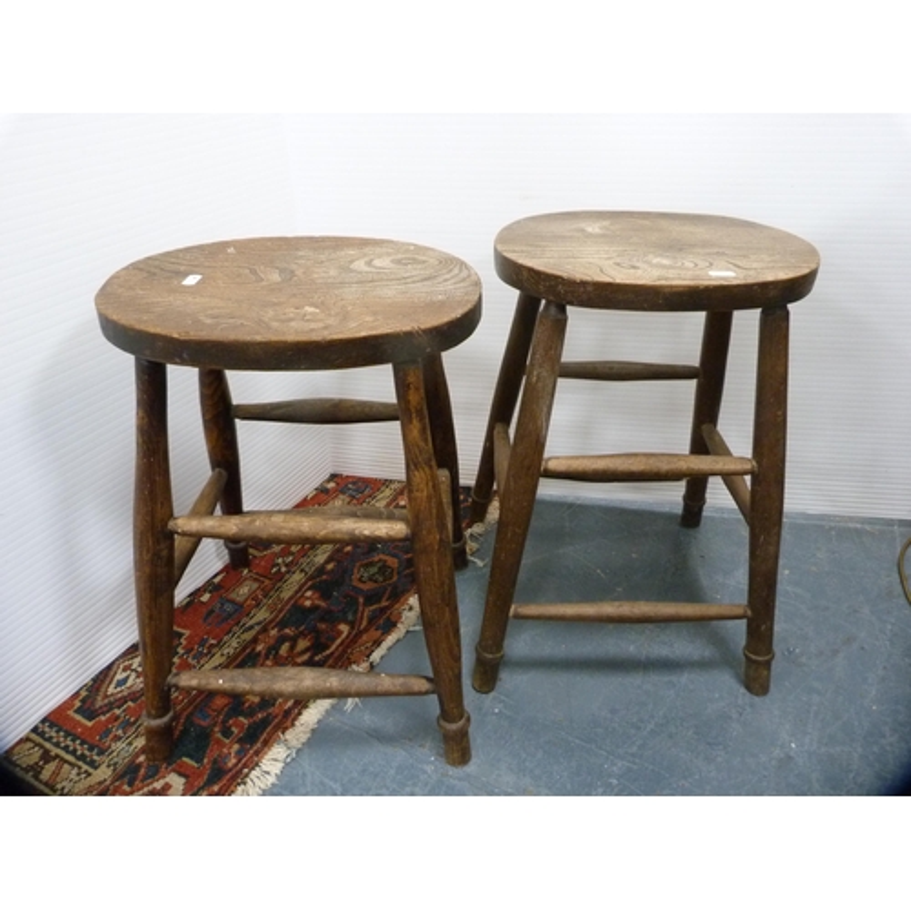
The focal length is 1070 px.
With the gripper opened to 70 millimeters, will the stool leg @ (434, 562) fit between the fingers?
Yes.
With the gripper opened to 20 millimeters, will the turned stool leg @ (155, 552) fit between the fingers?
No.
camera to the stool seat top @ (292, 303) distance pls
(Unit: mm) No need to be exact.
I'd say 1031 millimeters.
The stool leg @ (434, 562) — how long is it, in mm? No need to be exact.
Roughly 403 millimeters at its longest.
Tell me how far into the scene the stool leg @ (434, 562) sits, measured from the camera. (Unit: mm) No need to be exact.
About 1080 millimeters.
Let me know the length of the turned stool leg @ (155, 552). (Unit: mm) No need to be exact.
Around 413 millimeters long.
What's the straight distance from the stool seat top @ (292, 303) over to the stool leg @ (434, 562), in mm? No need to be exact.
Estimated: 291 millimeters.
What is the maximum extent of the stool seat top @ (292, 303), in mm? No need to be exact.
around 364 millimeters
